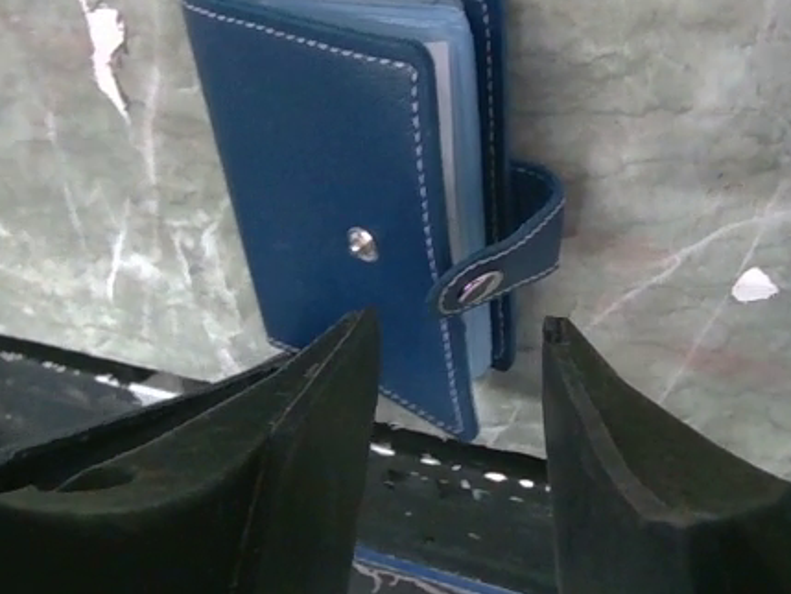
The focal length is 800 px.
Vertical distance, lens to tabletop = 15.3 cm.
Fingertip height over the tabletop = 5.0 cm.
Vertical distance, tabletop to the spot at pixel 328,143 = 2.7 cm.
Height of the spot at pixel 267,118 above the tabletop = 2.3 cm.
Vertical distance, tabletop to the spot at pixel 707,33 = 0.0 cm.
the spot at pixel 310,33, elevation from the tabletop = 2.5 cm.
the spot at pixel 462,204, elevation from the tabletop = 2.7 cm.
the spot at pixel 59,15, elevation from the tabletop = 0.0 cm.
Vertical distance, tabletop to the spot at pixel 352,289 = 2.8 cm.
